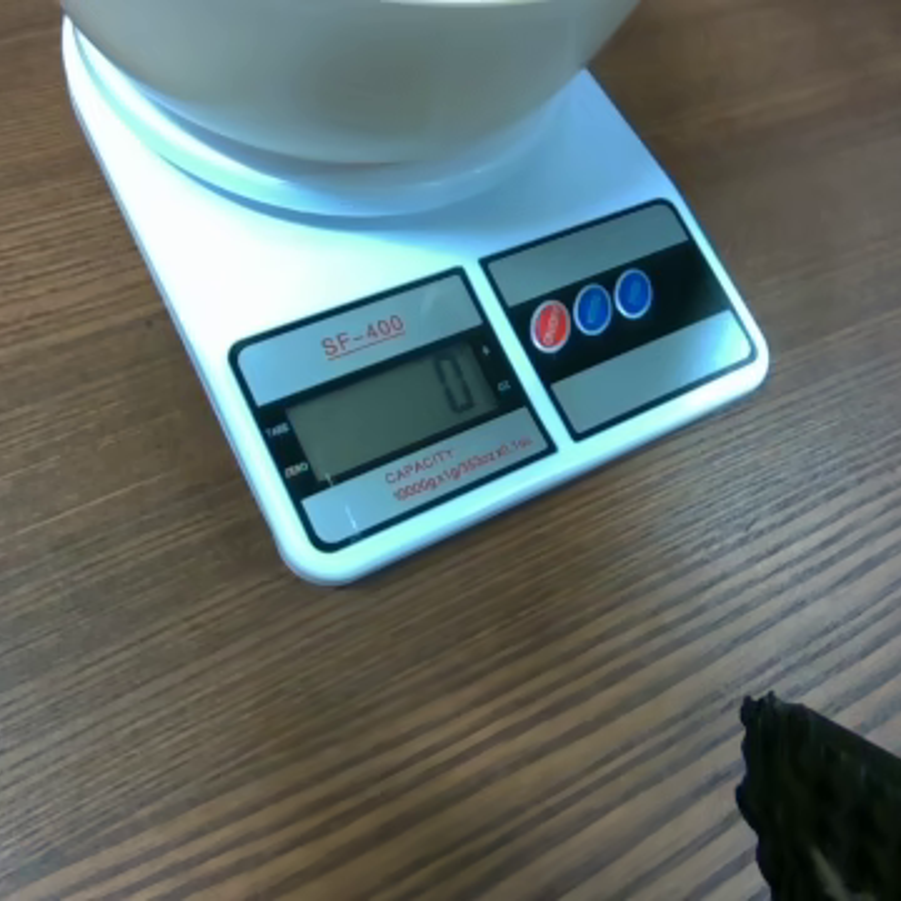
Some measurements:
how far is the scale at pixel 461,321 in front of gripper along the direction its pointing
About 13.6 centimeters, forward only.
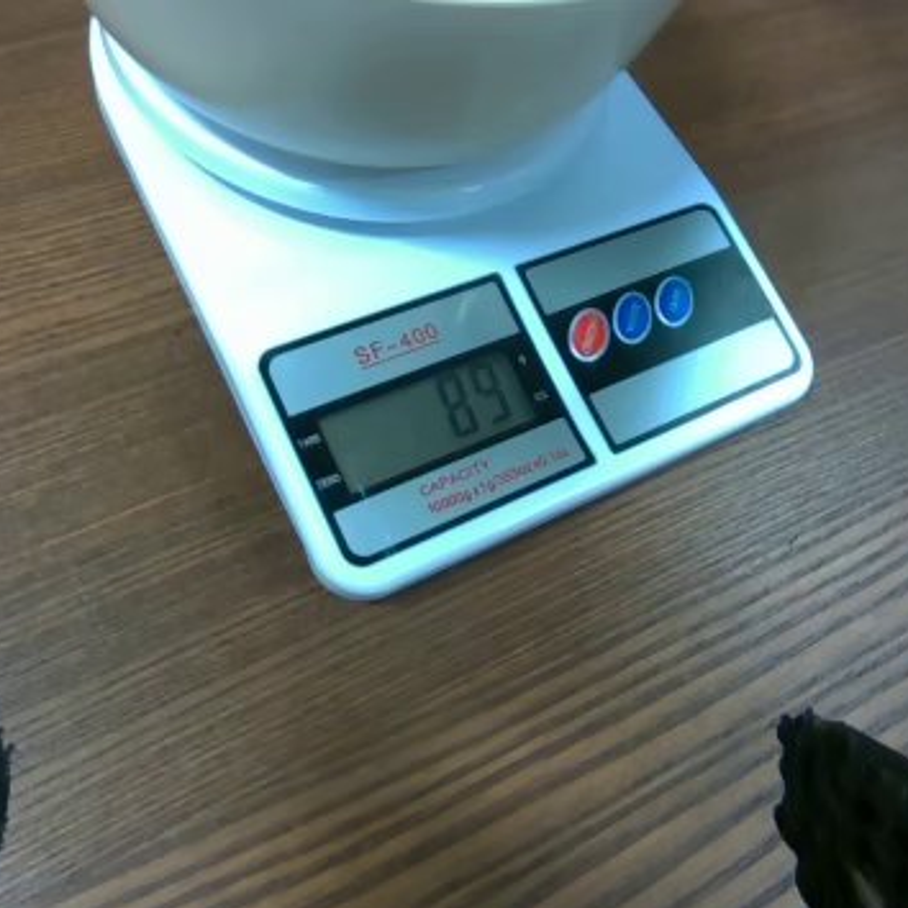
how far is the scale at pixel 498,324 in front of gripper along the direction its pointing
About 13.7 centimeters, forward only.
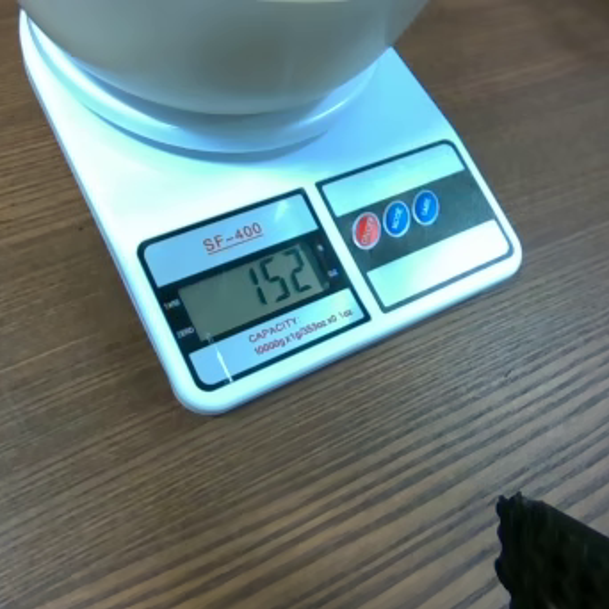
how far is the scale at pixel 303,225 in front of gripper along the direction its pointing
About 13.5 centimeters, forward only.
